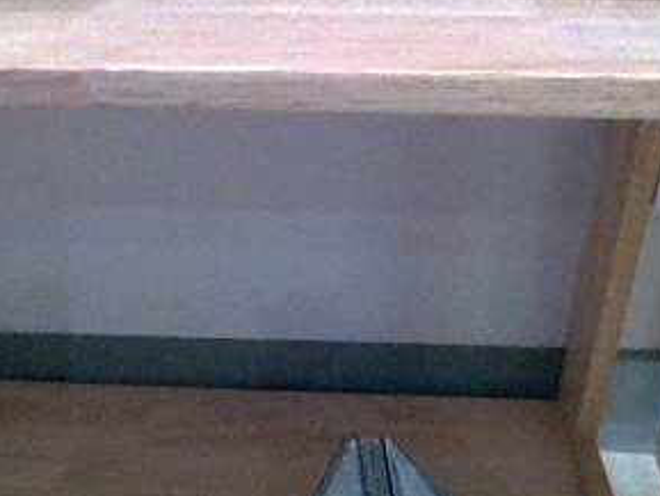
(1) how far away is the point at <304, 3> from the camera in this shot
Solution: 17.1 inches
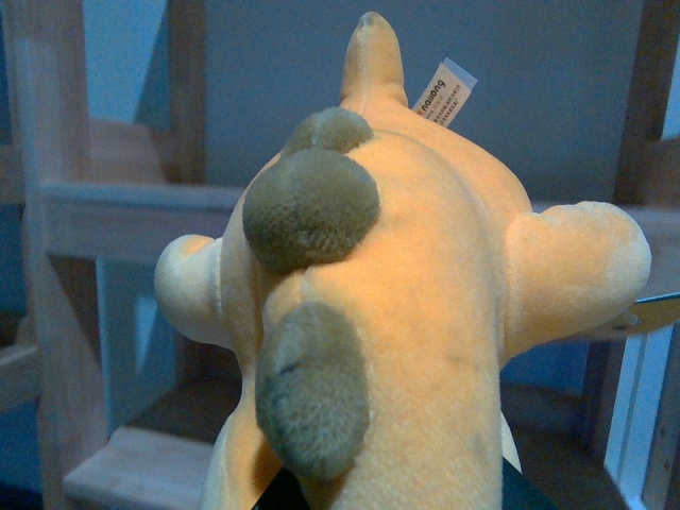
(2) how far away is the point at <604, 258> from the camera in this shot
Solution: 5.0 inches
